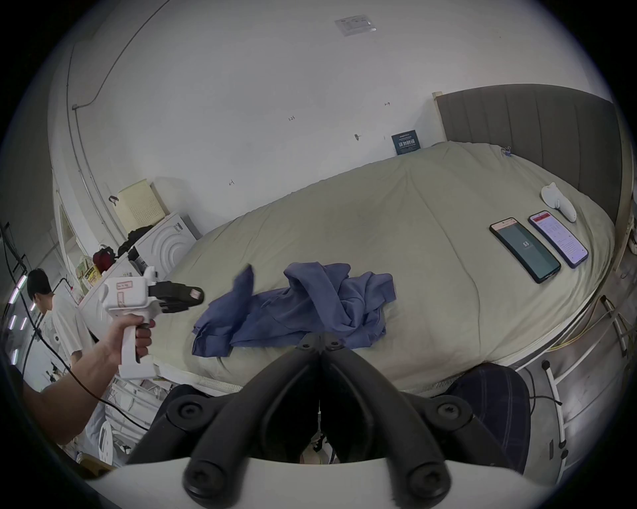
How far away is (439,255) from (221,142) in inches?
59.18

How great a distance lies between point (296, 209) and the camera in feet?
2.751

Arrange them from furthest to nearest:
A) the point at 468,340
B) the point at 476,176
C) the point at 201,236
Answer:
1. the point at 201,236
2. the point at 476,176
3. the point at 468,340

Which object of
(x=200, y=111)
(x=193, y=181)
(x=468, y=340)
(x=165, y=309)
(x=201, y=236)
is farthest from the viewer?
(x=201, y=236)

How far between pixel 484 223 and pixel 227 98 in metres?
1.557

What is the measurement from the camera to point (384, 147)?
107.2cm

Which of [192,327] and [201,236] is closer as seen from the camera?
[192,327]

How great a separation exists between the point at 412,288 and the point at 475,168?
55.4 centimetres

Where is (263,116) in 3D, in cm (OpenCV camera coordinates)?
(-37.2, -92.9, 101.1)

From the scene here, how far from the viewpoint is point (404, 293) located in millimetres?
275

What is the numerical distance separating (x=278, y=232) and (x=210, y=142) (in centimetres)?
110.3

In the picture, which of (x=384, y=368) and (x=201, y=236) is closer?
(x=384, y=368)

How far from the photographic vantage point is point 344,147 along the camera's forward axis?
1.104 m

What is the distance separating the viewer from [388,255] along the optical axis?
0.357 meters

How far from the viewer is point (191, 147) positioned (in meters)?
1.135

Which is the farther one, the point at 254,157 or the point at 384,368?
the point at 254,157

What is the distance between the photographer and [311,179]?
125.0 cm

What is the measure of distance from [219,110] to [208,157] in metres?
0.382

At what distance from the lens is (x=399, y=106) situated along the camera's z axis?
0.894 m

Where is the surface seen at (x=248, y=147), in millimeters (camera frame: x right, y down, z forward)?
(-500, -764, 1142)

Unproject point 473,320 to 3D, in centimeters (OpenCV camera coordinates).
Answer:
(20.8, 8.8, 18.6)

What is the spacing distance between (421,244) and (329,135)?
1.058m

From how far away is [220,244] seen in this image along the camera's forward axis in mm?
954
